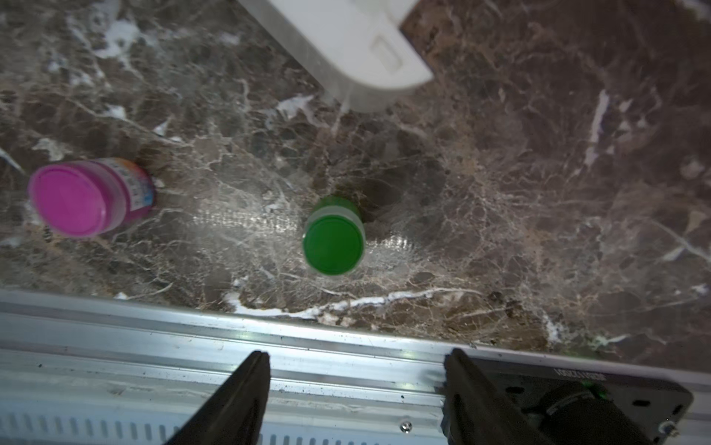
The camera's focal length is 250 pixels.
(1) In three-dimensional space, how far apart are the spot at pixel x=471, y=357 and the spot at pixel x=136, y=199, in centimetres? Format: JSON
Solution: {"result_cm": 24.2}
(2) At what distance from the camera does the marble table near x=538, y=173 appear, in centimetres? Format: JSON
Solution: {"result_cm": 15.3}
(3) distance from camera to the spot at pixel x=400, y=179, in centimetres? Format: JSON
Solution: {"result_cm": 15.1}
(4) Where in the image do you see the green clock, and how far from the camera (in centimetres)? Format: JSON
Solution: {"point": null, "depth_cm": null}
